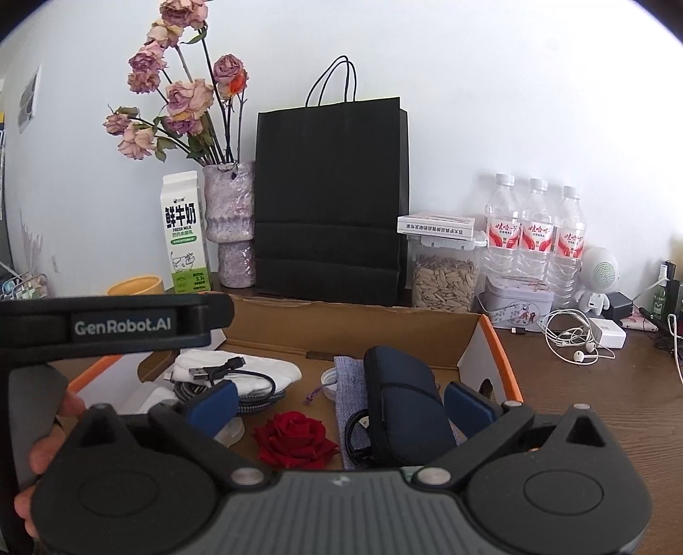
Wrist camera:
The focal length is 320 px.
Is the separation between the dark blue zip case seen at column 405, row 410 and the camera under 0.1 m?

no

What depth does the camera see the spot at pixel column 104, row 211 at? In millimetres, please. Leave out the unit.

812

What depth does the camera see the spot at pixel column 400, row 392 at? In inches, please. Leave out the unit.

9.0

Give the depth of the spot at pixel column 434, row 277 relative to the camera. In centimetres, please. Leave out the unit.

45.5

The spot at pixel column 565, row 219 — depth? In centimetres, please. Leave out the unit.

42.2

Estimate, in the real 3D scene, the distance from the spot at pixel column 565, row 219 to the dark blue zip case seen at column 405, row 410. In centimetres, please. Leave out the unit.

44.8

